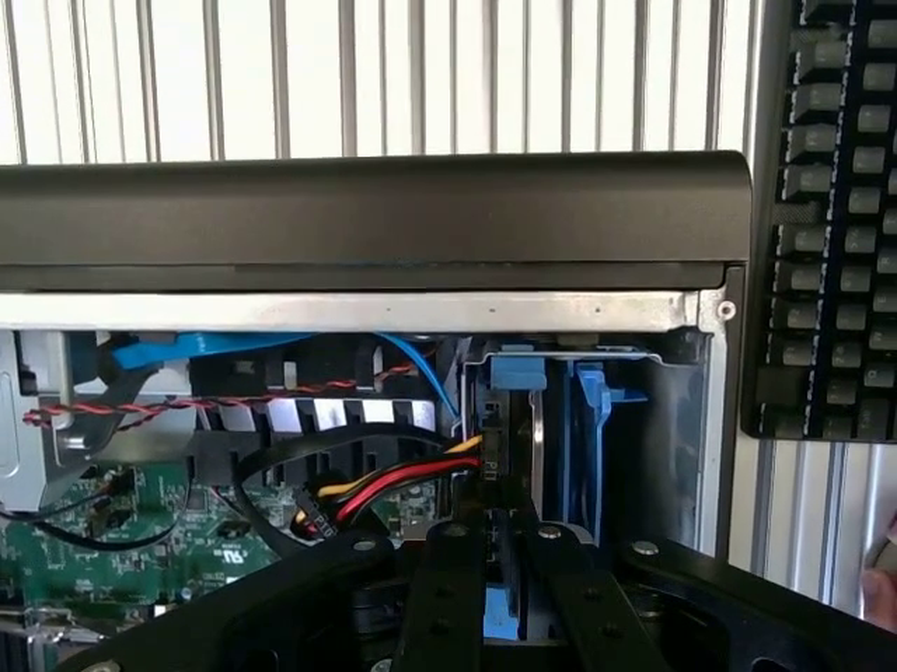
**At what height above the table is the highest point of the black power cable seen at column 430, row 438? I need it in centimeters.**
10 centimetres.

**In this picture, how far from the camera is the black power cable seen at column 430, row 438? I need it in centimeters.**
23 centimetres.

